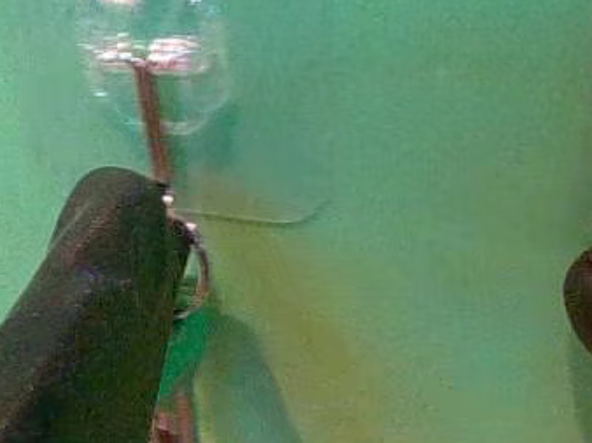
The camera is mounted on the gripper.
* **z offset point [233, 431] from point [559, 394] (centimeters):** 3
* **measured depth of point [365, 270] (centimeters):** 12
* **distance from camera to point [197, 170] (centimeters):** 12
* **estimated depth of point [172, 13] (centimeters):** 11
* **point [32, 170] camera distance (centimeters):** 13
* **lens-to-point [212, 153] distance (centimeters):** 12
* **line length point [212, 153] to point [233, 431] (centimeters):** 6
